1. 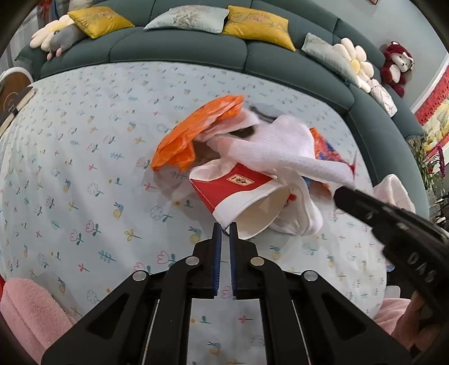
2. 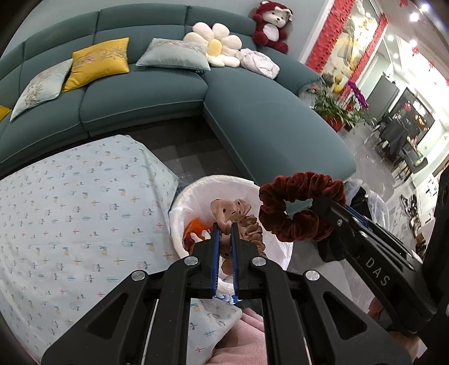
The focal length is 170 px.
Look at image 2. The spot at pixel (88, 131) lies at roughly 0.651 meters from the camera.
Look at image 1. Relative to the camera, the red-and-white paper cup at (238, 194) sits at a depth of 0.135 meters.
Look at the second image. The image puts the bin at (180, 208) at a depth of 0.307 meters.
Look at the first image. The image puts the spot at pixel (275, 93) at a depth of 0.367 meters.
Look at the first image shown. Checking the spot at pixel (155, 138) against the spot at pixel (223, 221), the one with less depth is the spot at pixel (223, 221).
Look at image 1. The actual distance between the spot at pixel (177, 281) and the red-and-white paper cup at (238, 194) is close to 0.085 meters.
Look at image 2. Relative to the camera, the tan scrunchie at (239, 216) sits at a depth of 0.144 meters.
